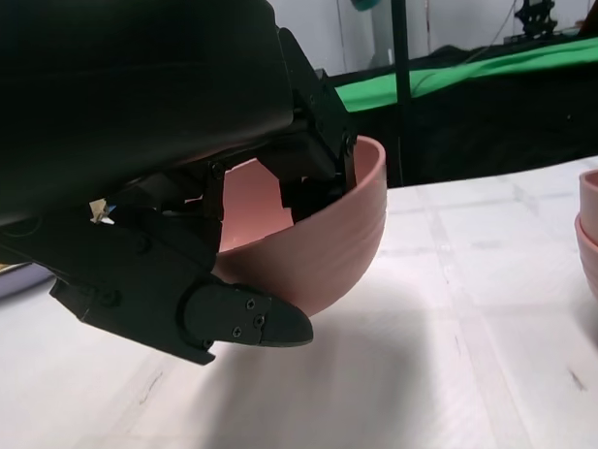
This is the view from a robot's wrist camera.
### I'm wondering how far point (x=47, y=335) is from the bowl at (x=315, y=238).
About 272 millimeters

### Which is farther away in this picture, point (x=460, y=428) or the bowl at (x=315, y=238)?
Point (x=460, y=428)

### Find the distance between point (x=454, y=372) and the camera.
About 183 millimeters

### How distant is point (x=460, y=428) from point (x=378, y=326)?
About 78 millimeters

### Please tell me the depth of point (x=259, y=431) as seen from the camera.
About 174 millimeters

